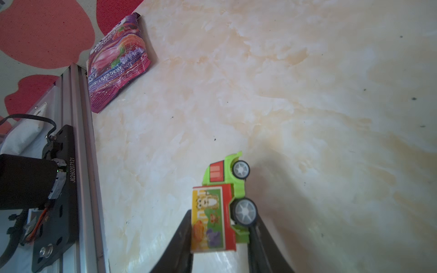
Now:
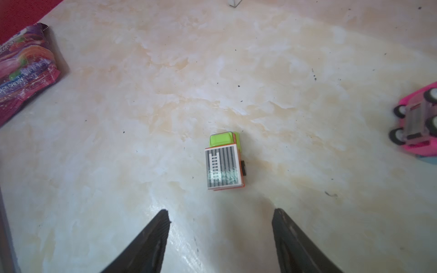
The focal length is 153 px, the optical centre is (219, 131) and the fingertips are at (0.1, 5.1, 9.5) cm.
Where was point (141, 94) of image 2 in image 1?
[237, 94]
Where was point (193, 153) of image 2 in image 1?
[322, 197]
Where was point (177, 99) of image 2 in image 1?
[291, 107]
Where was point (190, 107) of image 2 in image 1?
[314, 122]
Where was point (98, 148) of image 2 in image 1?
[184, 152]
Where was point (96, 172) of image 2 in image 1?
[183, 181]
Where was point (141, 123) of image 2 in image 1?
[236, 131]
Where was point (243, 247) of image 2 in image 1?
out of view
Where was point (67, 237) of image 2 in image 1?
[151, 248]
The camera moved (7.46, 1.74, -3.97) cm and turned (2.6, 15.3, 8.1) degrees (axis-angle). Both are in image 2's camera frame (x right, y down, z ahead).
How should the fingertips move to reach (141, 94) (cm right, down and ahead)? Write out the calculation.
Match in image 1: (237, 94)
Lens distortion: small
With the camera's turn undone = (237, 94) rotated by (-2.6, -15.3, -8.1) degrees = (191, 102)
Disparity in x = 191 - 141 = 50 px
Pixels from centre = 191 - 219 = -28 px
Depth = (focal length * move right - pixels from centre * move ahead) / disparity = (153 * 7.46 - (-28) * (-3.97)) / 50 = (1141.38 - 111.16) / 50 = 1030.22 / 50 = 20.6 cm
Right of the camera ≈ -10.5 cm
Down from the camera ≈ -4.7 cm
From the fingertips = (right, down, depth) - fingertips = (-10.5, -4.7, 20.6) - (0.1, 5.1, 9.5) = (-10.6, -9.8, 11.1) cm
Between the fingers? no
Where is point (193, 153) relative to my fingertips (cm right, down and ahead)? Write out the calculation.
Match in image 1: (322, 197)
Lens distortion: small
With the camera's turn undone = (322, 197) rotated by (-2.6, -15.3, -8.1) degrees = (279, 185)
Disparity in x = 279 - 193 = 86 px
Pixels from centre = 279 - 219 = 60 px
Depth = (focal length * move right - pixels from centre * move ahead) / disparity = (153 * 7.46 - 60 * (-3.97)) / 86 = (1141.38 - (-238.2)) / 86 = 1379.58 / 86 = 16.0 cm
Right of the camera = (x - centre x) * depth / focal length = (193 - 219) * 16.0 / 153 = -2.7 cm
Down from the camera = (y - centre y) * depth / focal length = (153 - 131) * 16.0 / 153 = 2.3 cm
From the fingertips = (right, down, depth) - fingertips = (-2.7, 2.3, 16.0) - (0.1, 5.1, 9.5) = (-2.8, -2.8, 6.5) cm
Between the fingers? no
